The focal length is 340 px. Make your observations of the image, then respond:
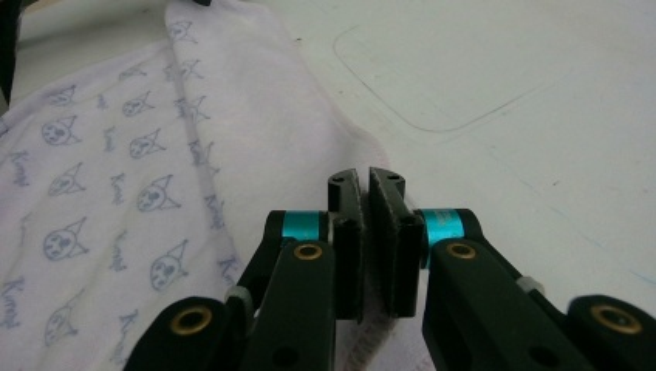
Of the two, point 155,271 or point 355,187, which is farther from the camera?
point 155,271

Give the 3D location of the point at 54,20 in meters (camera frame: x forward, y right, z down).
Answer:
(0.399, -0.325, -0.196)

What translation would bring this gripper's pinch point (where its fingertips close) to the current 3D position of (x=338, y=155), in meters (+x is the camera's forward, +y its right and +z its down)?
(0.088, -0.003, -0.024)

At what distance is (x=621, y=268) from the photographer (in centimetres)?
15.0

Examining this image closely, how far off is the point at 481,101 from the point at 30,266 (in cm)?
29.5

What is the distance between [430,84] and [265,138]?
12.0 centimetres

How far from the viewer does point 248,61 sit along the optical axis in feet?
0.847

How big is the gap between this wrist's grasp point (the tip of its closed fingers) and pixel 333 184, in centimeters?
1.1

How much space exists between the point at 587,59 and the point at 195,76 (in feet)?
0.911

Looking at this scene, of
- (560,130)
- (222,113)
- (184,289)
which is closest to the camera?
(184,289)

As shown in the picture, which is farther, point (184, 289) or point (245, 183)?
point (245, 183)

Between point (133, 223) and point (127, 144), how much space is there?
75 millimetres

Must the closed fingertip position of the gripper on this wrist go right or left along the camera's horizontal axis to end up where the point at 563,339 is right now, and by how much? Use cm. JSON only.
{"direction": "right", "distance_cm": 2.6}

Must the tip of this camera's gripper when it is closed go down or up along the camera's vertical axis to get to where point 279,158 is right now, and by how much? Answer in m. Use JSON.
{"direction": "up", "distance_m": 0.023}

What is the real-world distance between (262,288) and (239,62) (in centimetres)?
22.5

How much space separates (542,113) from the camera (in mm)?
206

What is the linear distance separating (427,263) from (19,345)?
20.8cm

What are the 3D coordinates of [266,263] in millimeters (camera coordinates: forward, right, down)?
(78, -14, 18)

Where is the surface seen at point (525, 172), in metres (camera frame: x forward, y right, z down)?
(0.184, 0.109, -0.007)

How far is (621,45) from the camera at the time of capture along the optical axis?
232 millimetres

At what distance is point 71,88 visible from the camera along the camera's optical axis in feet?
1.001

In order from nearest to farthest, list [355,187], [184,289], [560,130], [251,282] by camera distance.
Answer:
[251,282] < [355,187] < [184,289] < [560,130]

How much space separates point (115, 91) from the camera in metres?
0.290

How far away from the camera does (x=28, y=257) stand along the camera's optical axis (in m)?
0.201

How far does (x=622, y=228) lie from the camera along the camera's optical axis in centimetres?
16.1

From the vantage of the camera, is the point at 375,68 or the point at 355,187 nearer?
the point at 355,187

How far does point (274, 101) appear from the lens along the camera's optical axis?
238 mm
